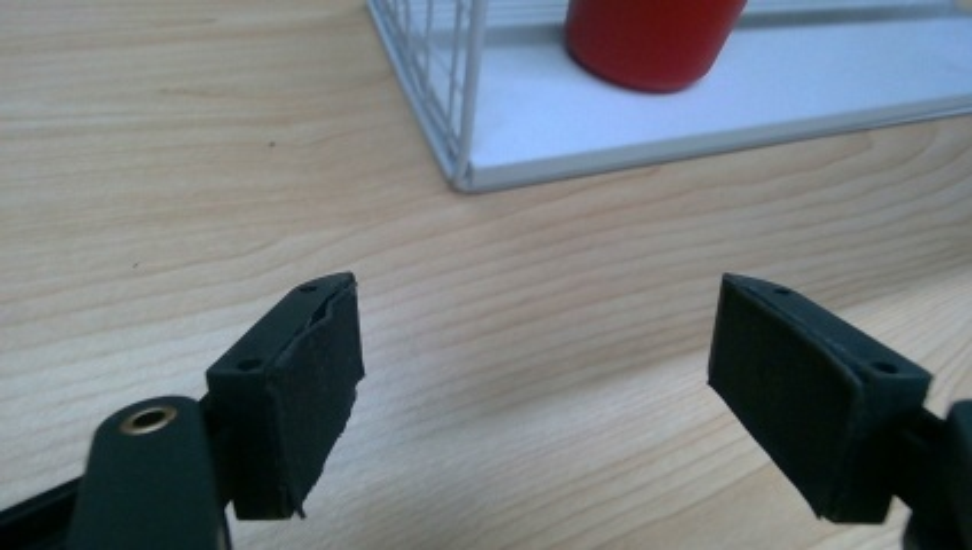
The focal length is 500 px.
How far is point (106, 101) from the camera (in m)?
0.198
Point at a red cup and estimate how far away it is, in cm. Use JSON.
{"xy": [645, 42], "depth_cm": 20.2}
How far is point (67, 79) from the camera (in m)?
0.203
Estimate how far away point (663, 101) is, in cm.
22.0
